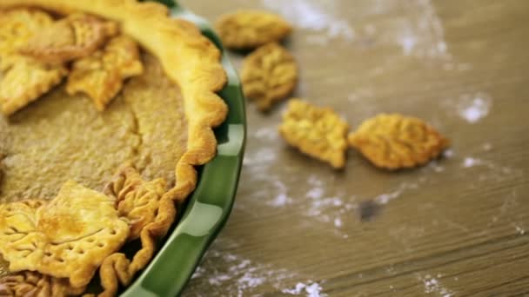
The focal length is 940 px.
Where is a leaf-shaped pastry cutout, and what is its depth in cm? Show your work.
Pixel: (398, 141)
Opposite edges: (349, 137), (447, 145)
Size in pixels = sqrt((447 - 349)^2 + (145 - 137)^2) = 98 px
Actual size ≈ 5.8 cm
Distance from the camera = focal length * actual size / size in pixels = 940 * 5.8 / 98 = 55.6 cm
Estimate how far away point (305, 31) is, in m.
0.639
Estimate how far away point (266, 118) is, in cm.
58.5
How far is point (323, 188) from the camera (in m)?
0.544
